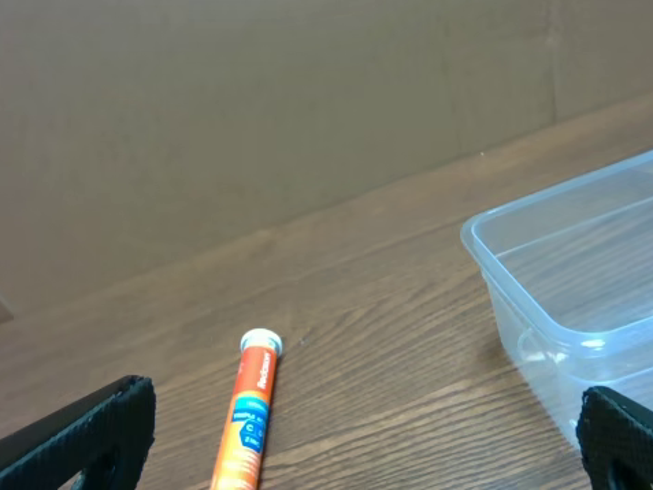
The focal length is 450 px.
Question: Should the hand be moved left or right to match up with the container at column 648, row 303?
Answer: right

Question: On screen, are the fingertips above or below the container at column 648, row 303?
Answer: below

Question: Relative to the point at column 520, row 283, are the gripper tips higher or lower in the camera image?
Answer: lower

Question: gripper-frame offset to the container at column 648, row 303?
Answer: 0.200 m to the right, 0.102 m down, 0.193 m forward

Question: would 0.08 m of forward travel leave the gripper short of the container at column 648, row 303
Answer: yes

